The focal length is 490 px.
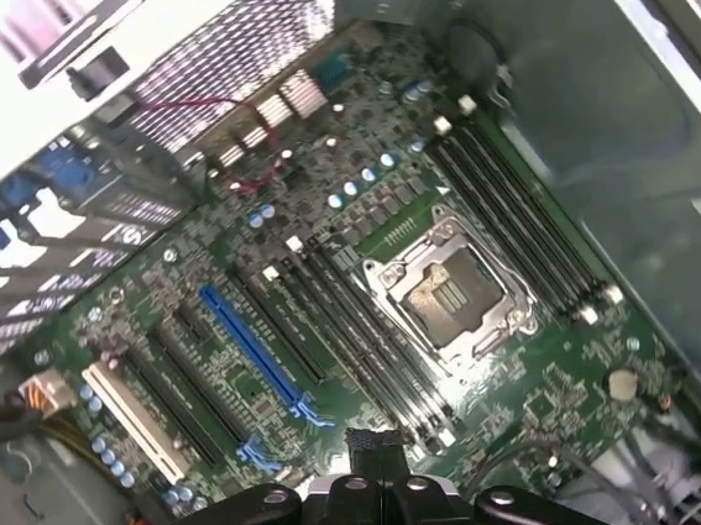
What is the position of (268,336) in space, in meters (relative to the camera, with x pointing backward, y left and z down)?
(-0.307, 0.051, 0.047)

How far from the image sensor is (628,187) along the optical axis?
9.68 inches

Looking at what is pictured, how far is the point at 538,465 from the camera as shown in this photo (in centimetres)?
30.9

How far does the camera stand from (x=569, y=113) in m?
0.248

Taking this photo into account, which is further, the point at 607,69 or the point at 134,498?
the point at 134,498

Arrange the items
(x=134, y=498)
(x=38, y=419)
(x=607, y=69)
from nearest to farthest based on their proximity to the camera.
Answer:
(x=607, y=69) → (x=38, y=419) → (x=134, y=498)

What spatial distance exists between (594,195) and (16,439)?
343 millimetres

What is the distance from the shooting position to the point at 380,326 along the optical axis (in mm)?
303

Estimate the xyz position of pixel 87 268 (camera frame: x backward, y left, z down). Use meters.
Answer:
(-0.267, 0.145, 0.003)

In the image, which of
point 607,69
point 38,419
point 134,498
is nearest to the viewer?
point 607,69

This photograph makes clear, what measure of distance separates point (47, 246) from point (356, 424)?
200 mm

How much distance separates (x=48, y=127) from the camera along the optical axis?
0.154m

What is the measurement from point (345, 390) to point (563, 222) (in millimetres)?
177

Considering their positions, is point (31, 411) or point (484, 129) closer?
point (31, 411)

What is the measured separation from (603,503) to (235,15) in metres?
0.357

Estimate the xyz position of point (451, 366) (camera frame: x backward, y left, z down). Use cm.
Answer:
(-30.9, -6.5, 6.6)

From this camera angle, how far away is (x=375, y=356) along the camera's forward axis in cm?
30.7

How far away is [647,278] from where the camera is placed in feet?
0.941

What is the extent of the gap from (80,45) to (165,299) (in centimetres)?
14.7

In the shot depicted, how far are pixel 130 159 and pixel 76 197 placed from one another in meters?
0.031

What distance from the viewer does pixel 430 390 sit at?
1.011 feet

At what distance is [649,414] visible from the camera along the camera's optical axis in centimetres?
31.7

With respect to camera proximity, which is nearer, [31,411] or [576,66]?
[576,66]
